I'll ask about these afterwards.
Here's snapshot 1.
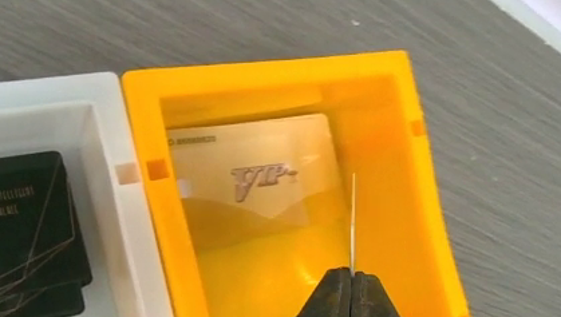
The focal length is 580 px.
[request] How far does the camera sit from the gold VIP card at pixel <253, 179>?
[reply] 28.1 centimetres.
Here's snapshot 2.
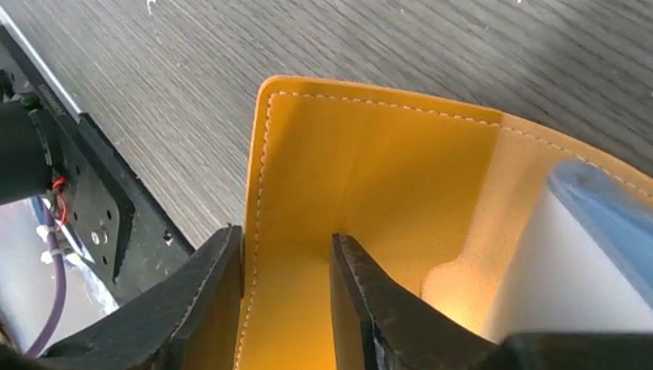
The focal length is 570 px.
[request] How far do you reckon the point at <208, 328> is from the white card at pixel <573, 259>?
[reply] 8.0 centimetres.
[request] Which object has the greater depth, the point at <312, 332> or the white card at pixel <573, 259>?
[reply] The point at <312, 332>.
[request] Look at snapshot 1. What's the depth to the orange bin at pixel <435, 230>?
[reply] 24.8 centimetres.
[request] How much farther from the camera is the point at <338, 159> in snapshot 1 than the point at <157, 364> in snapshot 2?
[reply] 23.9 centimetres.
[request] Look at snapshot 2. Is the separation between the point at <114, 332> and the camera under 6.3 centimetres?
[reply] No.
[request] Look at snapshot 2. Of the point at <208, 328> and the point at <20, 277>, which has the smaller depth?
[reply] The point at <208, 328>.
